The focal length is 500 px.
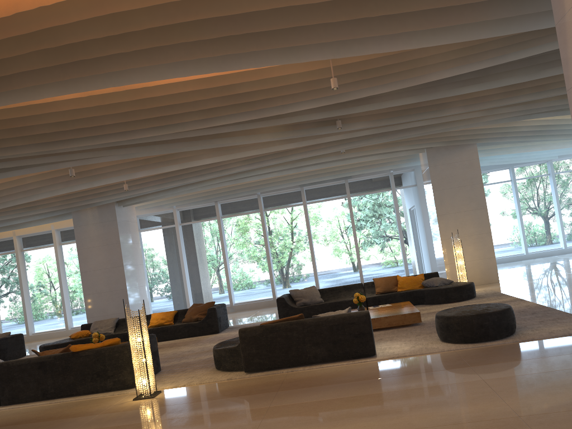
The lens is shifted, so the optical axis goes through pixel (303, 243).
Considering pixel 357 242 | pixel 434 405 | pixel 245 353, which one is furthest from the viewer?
pixel 357 242

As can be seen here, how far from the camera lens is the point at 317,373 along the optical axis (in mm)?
5727

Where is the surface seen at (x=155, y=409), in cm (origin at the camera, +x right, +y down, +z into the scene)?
(-157, 177, 526)

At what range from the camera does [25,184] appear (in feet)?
34.5

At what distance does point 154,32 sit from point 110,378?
13.9 ft

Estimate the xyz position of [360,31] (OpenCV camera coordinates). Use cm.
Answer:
(61, -226, 530)

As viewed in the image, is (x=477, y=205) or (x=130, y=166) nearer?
(x=130, y=166)

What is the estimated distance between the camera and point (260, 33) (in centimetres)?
522

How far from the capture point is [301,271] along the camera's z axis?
50.9 ft

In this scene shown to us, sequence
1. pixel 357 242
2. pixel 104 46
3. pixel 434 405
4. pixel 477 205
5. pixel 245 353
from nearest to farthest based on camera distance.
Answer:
pixel 434 405 < pixel 104 46 < pixel 245 353 < pixel 477 205 < pixel 357 242

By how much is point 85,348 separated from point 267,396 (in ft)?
9.41

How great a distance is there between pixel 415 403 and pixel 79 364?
14.8 feet

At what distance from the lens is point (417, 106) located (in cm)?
874

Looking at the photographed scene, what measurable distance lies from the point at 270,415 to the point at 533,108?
804 cm

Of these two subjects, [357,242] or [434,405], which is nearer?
[434,405]

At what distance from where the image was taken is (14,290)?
16.5 metres

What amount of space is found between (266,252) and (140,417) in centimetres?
1047

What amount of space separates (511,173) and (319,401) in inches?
640

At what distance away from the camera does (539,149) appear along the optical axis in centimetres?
1541

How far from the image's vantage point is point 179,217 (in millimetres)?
15929

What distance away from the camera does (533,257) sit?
18.3 metres

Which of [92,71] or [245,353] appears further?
[245,353]

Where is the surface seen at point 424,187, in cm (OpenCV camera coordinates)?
(336, -152, 1367)
